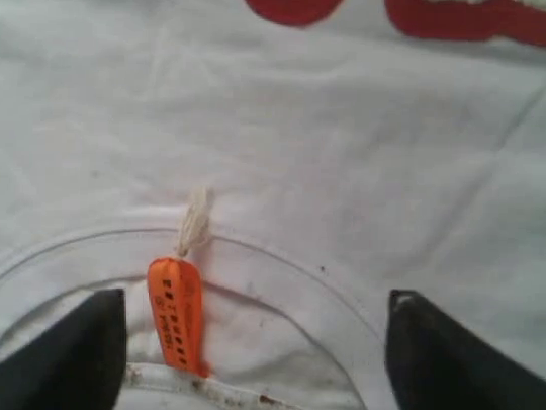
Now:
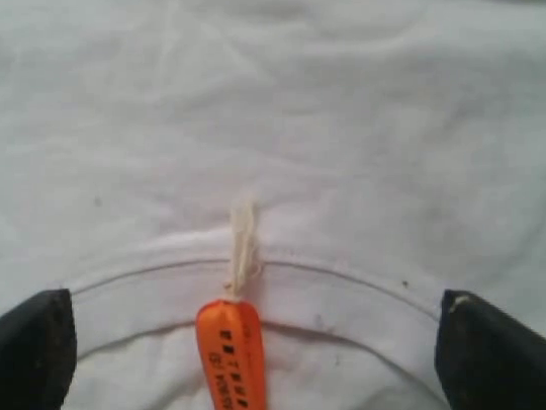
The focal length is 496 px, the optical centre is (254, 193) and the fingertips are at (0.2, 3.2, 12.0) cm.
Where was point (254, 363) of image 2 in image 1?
[193, 313]
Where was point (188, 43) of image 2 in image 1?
[173, 59]
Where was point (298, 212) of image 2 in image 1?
[244, 201]
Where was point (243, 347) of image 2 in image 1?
[180, 296]
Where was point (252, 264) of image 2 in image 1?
[199, 236]
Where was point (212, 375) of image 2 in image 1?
[157, 314]
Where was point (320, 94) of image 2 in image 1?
[268, 110]
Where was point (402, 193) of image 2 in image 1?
[326, 197]
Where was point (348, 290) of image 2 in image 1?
[276, 267]
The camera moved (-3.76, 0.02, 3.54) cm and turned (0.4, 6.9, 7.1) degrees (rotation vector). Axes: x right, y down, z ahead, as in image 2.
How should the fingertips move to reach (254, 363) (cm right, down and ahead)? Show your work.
In image 1: (193, 313)
Lens distortion: small
With the camera's turn undone = (193, 313) rotated by (-0.4, -6.9, -7.1) degrees = (147, 330)
Disparity in x = 147 - 254 = -107 px
Pixels from centre = 147 - 254 = -107 px
Depth = (focal length · move right - pixels from centre · move ahead) / disparity = (496 · (-3.76) - (-107) · 3.54) / (-107) = (-1864.96 - (-378.78)) / (-107) = -1486.18 / (-107) = 13.9 cm
Right of the camera = (x - centre x) · depth / focal length = (254 - 254) · 13.9 / 496 = 0.0 cm
Down from the camera = (y - centre y) · depth / focal length = (363 - 193) · 13.9 / 496 = 4.8 cm
Offset = (right, down, depth) - fingertips = (0.0, 4.8, 13.9) - (0.2, 3.2, 12.0) = (-0.2, 1.6, 1.9) cm
Between the fingers? no
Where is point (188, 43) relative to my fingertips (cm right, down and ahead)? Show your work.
In image 1: (173, 59)
Lens distortion: small
With the camera's turn undone = (173, 59) rotated by (-0.4, -6.9, -7.1) degrees = (94, 74)
Disparity in x = 94 - 188 = -94 px
Pixels from centre = 94 - 254 = -160 px
Depth = (focal length · move right - pixels from centre · move ahead) / disparity = (496 · (-3.76) - (-160) · 3.54) / (-94) = (-1864.96 - (-566.4)) / (-94) = -1298.56 / (-94) = 13.8 cm
Right of the camera = (x - centre x) · depth / focal length = (188 - 254) · 13.8 / 496 = -1.8 cm
Down from the camera = (y - centre y) · depth / focal length = (43 - 193) · 13.8 / 496 = -4.2 cm
Offset = (right, down, depth) - fingertips = (-1.8, -4.2, 13.8) - (0.2, 3.2, 12.0) = (-2.0, -7.4, 1.8) cm
Between the fingers? no
